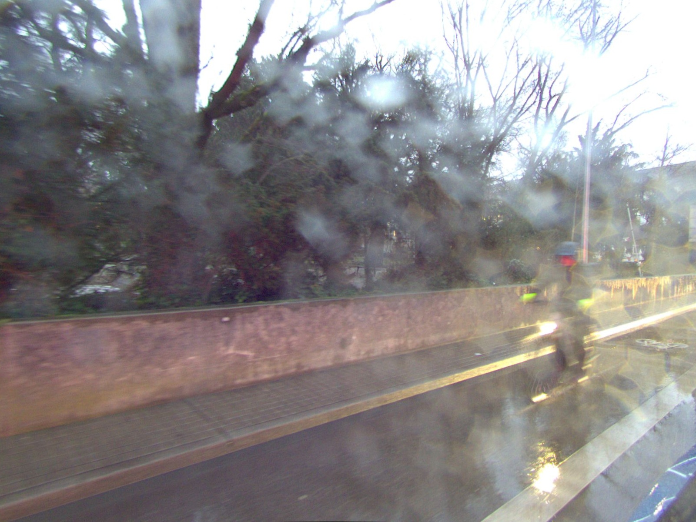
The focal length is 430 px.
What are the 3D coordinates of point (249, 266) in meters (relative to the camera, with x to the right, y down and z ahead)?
(-1.39, 0.08, 6.06)

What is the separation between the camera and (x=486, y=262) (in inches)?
401

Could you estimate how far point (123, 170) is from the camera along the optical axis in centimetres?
601

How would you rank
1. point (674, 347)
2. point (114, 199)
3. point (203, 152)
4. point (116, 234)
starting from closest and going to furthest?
point (114, 199)
point (116, 234)
point (203, 152)
point (674, 347)

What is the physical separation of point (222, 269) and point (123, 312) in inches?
60.4

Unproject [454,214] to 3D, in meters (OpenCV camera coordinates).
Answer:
(2.24, -0.94, 9.14)

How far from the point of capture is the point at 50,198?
5345mm

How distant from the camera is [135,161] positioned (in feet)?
20.2

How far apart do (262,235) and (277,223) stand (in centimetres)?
84

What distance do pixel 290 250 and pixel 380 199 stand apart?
244 cm

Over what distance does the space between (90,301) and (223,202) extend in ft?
8.05

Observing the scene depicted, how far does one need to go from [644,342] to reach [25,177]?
9.99m

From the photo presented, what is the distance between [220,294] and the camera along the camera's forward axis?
21.7 feet

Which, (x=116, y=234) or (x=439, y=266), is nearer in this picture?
(x=116, y=234)

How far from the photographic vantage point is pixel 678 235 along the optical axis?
28755mm

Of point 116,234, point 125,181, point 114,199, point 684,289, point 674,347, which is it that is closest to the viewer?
point 114,199

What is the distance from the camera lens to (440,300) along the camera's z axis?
264 inches

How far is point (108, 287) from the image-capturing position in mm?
6602

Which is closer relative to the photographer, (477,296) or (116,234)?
(116,234)

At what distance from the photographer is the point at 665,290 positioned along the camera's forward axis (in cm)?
1545

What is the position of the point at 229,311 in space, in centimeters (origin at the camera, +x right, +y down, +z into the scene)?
(-181, 74, 656)

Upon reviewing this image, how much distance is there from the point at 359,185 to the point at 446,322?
3022mm

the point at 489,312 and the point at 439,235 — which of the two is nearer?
the point at 489,312
